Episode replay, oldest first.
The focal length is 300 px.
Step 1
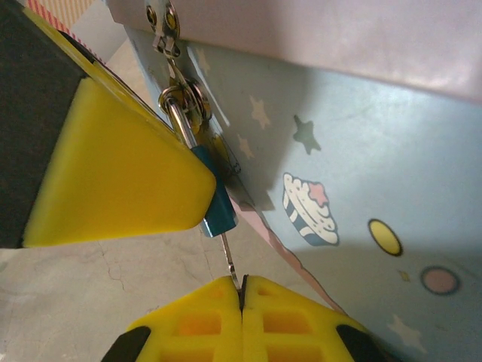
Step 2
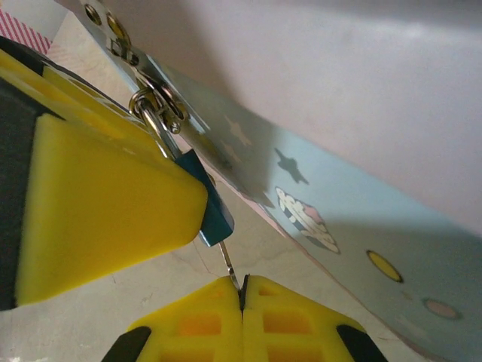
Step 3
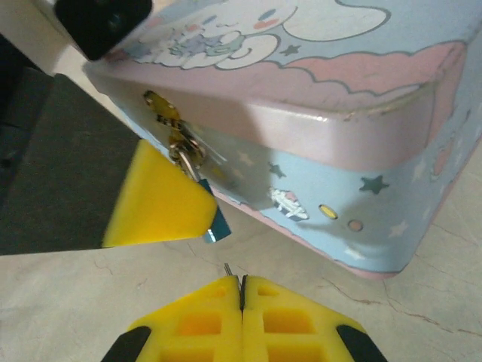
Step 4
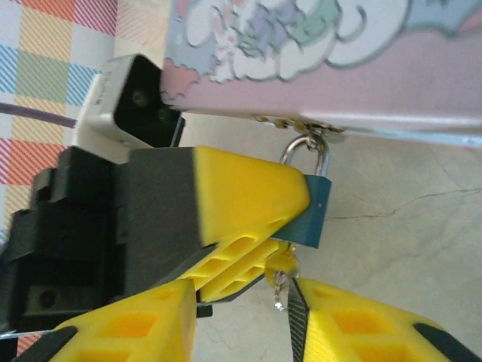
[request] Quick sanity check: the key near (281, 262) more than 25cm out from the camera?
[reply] no
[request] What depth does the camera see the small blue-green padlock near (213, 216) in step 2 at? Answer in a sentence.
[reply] Seen from the camera, the small blue-green padlock near (213, 216) in step 2 lies at a depth of 7.6cm.
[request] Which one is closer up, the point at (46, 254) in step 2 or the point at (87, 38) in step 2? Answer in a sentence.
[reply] The point at (46, 254) in step 2 and the point at (87, 38) in step 2 differ in depth, and the closer of them is the point at (46, 254) in step 2.
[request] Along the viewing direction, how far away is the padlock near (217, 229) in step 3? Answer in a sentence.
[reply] The scene depth at the padlock near (217, 229) in step 3 is 11.6cm.
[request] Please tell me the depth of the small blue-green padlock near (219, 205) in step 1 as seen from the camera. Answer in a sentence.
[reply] The distance between the lens and the small blue-green padlock near (219, 205) in step 1 is 8.1cm.
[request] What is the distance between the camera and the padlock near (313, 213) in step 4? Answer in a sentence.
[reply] The z-distance from the camera to the padlock near (313, 213) in step 4 is 10.1cm.
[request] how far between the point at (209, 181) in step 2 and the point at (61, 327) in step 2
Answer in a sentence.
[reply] The vector from the point at (209, 181) in step 2 to the point at (61, 327) in step 2 has a length of 23.6cm.
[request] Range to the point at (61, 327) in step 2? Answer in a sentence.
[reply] The photo places the point at (61, 327) in step 2 at a depth of 23.4cm.
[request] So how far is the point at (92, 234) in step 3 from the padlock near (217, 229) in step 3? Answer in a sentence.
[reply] The point at (92, 234) in step 3 and the padlock near (217, 229) in step 3 are 4.5cm apart.
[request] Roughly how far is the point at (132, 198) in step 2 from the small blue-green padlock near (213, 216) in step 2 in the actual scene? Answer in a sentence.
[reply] Going straight from the point at (132, 198) in step 2 to the small blue-green padlock near (213, 216) in step 2 covers 2.3cm.
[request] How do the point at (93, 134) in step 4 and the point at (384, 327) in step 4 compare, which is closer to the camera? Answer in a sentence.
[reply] Comparing how far the point at (93, 134) in step 4 and the point at (384, 327) in step 4 are from the camera, the nearer is the point at (384, 327) in step 4.
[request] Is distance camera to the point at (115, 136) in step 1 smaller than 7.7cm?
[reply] yes
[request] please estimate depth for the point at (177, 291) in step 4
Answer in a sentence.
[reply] From where the picture was taken, the point at (177, 291) in step 4 is about 8.0cm away.
